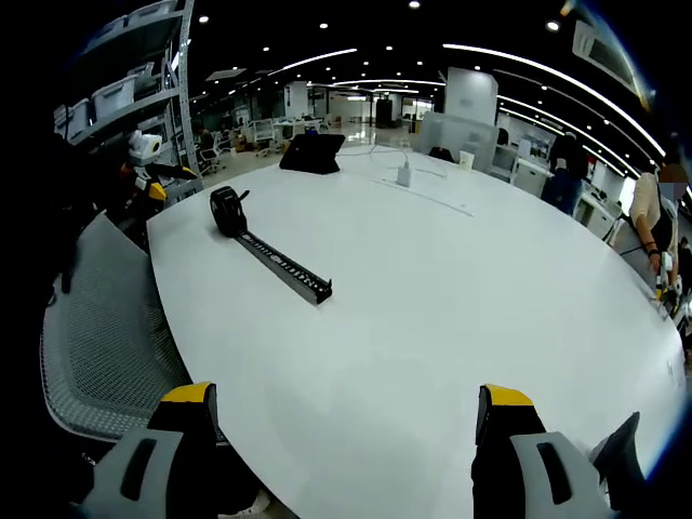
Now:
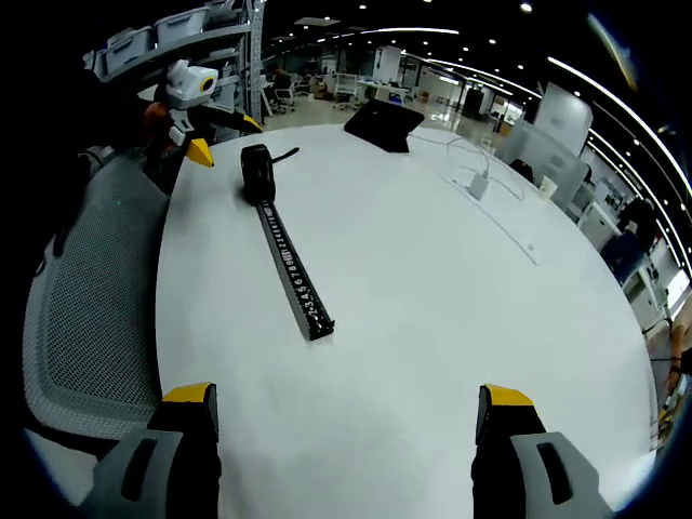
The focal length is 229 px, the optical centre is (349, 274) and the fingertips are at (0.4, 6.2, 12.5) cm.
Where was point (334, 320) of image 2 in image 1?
[330, 281]
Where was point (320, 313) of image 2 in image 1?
[317, 281]
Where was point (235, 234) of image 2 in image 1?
[224, 258]
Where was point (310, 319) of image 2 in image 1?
[313, 288]
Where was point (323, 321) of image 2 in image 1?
[322, 286]
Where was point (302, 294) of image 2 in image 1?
[299, 276]
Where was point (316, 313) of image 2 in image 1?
[314, 283]
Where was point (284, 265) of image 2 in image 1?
[277, 264]
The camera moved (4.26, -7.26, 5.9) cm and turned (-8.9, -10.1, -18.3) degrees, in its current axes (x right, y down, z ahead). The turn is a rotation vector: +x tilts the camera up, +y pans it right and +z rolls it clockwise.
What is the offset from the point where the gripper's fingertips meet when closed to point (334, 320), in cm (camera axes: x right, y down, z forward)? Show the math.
Match in image 1: (330, 281)
Lens distortion: small
Corrected for the turn = (330, 281) rotated by (8.9, 10.1, 18.3) degrees = (374, 246)
Shift in y = 246 - 320 = -74 px
Pixels from centre = 246 - 274 = -28 px
Depth = (focal length * move down - pixels from centre * move ahead) / shift = (229 * (-7.26) - (-28) * 5.9) / (-74) = (-1662.54 - (-165.2)) / (-74) = -1497.34 / (-74) = 20.2 cm
Right of the camera = (x - centre x) * depth / focal length = (334 - 349) * 20.2 / 229 = -1.3 cm
Down from the camera = (y - centre y) * depth / focal length = (320 - 274) * 20.2 / 229 = 4.1 cm
Offset = (right, down, depth) - fingertips = (-1.3, 4.1, 20.2) - (0.4, 6.2, 12.5) = (-1.7, -2.1, 7.7) cm
Between the fingers? no
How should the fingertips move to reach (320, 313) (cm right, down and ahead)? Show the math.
Match in image 1: (317, 281)
Lens distortion: small
Corrected for the turn = (317, 281) rotated by (8.9, 10.1, 18.3) degrees = (362, 242)
Shift in y = 242 - 313 = -71 px
Pixels from centre = 242 - 274 = -32 px
Depth = (focal length * move down - pixels from centre * move ahead) / shift = (229 * (-7.26) - (-32) * 5.9) / (-71) = (-1662.54 - (-188.8)) / (-71) = -1473.74 / (-71) = 20.8 cm
Right of the camera = (x - centre x) * depth / focal length = (320 - 349) * 20.8 / 229 = -2.6 cm
Down from the camera = (y - centre y) * depth / focal length = (313 - 274) * 20.8 / 229 = 3.5 cm
Offset = (right, down, depth) - fingertips = (-2.6, 3.5, 20.8) - (0.4, 6.2, 12.5) = (-3.0, -2.7, 8.3) cm
Between the fingers? no
